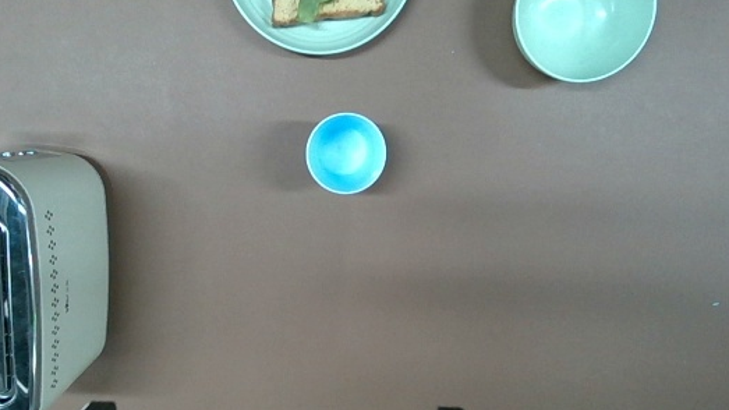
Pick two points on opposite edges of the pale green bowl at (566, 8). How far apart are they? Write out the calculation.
Actual size ≈ 13.0 cm
Edge pixels: (515, 8), (655, 8)
Size in pixels = 655 - 515 = 140 px
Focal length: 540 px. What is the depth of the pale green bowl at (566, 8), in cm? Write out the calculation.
Depth = focal length · actual size / size in pixels = 540 · 13.0 / 140 = 50.1 cm
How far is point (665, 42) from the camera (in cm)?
57.1
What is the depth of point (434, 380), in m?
0.645
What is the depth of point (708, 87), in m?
0.578
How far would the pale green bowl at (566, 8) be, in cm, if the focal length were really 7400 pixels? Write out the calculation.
Depth = focal length · actual size / size in pixels = 7400 · 13.0 / 140 = 687.1 cm
